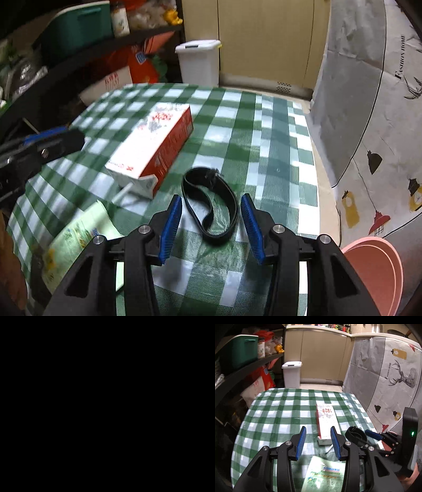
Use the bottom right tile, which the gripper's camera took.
| the flat pale-green printed packet at <325, 474> camera range | 12.3 centimeters |
| the spot at <379, 441> depth | 19.4 centimeters |
| the spot at <304, 413> or the spot at <371, 408> farther away | The spot at <371, 408> |
| viewer distance to the spot at <280, 446> | 6.7 centimeters |
| spatial distance the flat pale-green printed packet at <325, 474> to the spot at <280, 446> | 12.4 centimeters |
| the spot at <328, 347> camera distance | 76.0 centimeters |
| the spot at <292, 353> vs the spot at <274, 352> nearer camera | The spot at <274, 352> |
| d(the spot at <379, 441>, the spot at <328, 347>) | 104.0 centimeters |
